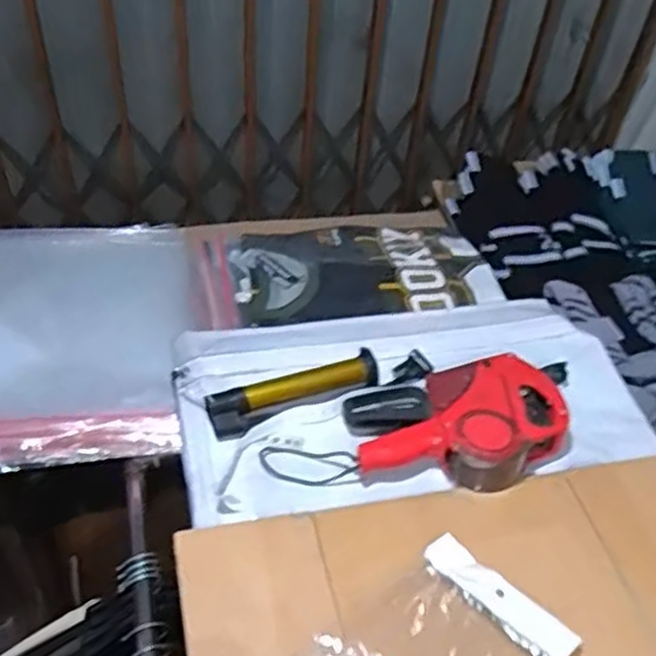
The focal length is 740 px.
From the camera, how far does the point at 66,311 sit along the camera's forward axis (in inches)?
38.84

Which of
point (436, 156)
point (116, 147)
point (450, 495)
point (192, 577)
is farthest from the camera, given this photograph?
point (436, 156)

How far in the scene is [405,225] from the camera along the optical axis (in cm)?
118.7

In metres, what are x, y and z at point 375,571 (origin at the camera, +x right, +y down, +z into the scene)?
(0.041, 0.208, 0.628)

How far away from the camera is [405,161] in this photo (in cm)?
212.0

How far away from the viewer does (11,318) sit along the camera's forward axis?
0.957 meters

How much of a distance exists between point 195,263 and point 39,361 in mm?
255

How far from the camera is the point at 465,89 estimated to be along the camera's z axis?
79.95 inches

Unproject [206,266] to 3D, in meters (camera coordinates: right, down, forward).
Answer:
(-0.167, -0.084, 1.014)

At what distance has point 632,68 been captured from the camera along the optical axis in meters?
2.038

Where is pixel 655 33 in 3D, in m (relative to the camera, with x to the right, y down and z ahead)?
(0.818, -0.736, 1.937)

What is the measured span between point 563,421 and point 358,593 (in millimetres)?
273

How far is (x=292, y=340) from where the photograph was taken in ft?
2.756

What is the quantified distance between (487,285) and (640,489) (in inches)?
15.57

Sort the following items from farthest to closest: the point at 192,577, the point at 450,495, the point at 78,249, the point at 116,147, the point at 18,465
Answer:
the point at 116,147 → the point at 78,249 → the point at 18,465 → the point at 450,495 → the point at 192,577

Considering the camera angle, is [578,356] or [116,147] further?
[116,147]

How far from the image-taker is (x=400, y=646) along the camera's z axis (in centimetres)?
57.1

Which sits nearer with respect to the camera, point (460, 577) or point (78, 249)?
point (460, 577)

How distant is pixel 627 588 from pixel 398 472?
0.767ft

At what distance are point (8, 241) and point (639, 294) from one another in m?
0.885

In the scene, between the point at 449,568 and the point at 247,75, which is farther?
the point at 247,75

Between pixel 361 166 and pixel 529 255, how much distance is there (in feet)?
3.495

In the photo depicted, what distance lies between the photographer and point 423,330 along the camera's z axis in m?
0.869
